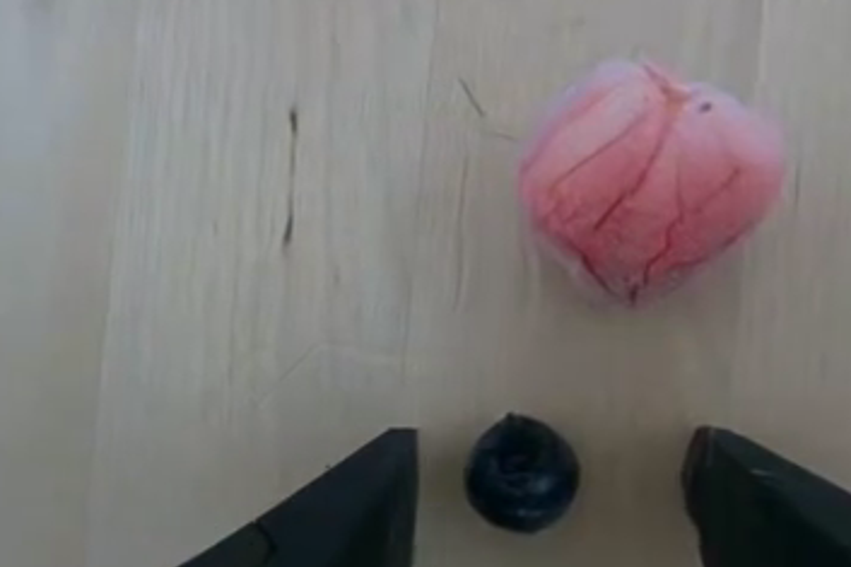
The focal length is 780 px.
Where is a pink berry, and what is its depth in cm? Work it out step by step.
Pixel: (652, 177)
Opposite edges: (571, 262), (722, 93)
Size in pixels = √((722 − 571)² + (262 − 93)²) = 227 px
Actual size ≈ 2.6 cm
Depth = focal length × actual size / size in pixels = 780 × 2.6 / 227 = 8.9 cm
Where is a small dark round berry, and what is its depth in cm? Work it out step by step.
Pixel: (521, 469)
Opposite edges: (505, 529), (540, 422)
Size in pixels = √((540 − 505)² + (529 − 422)²) = 113 px
Actual size ≈ 1.5 cm
Depth = focal length × actual size / size in pixels = 780 × 1.5 / 113 = 10.4 cm
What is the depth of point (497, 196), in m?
0.111
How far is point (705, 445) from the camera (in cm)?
10.2
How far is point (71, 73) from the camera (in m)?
0.117
